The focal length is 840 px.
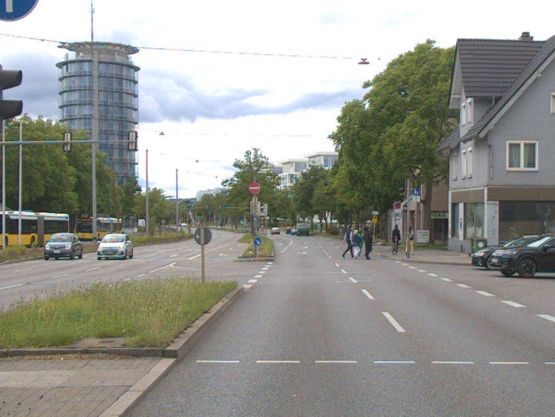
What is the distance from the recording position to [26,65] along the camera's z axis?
7.93 metres

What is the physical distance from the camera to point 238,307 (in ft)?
53.7

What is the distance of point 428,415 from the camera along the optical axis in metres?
6.99

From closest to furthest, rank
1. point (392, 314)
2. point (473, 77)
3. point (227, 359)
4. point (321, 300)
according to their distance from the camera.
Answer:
point (227, 359) → point (392, 314) → point (321, 300) → point (473, 77)

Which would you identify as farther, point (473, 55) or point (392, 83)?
point (392, 83)

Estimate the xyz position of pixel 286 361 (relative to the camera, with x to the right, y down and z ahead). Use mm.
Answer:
(105, 1721, 9808)

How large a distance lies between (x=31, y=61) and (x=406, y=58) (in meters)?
56.3

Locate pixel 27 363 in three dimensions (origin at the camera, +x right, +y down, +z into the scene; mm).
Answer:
(-2734, 1628, 9330)

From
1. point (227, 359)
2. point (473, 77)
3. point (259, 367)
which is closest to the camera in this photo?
point (259, 367)

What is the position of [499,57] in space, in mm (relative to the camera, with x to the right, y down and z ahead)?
(12882, -8343, 47843)

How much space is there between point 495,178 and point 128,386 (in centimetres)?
3756

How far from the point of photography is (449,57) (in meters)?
60.9

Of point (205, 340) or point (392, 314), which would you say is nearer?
point (205, 340)

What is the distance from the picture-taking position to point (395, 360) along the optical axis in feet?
32.5

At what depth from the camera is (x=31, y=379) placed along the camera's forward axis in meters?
8.51

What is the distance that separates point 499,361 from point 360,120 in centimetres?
5225

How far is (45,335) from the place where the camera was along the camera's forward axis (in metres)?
10.2

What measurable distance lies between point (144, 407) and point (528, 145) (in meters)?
39.3

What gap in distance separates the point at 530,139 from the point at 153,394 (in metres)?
38.5

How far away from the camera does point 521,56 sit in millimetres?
47808

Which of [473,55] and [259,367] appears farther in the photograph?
[473,55]

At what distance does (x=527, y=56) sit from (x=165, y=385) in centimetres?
4369

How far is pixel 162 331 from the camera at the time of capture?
10.5 metres
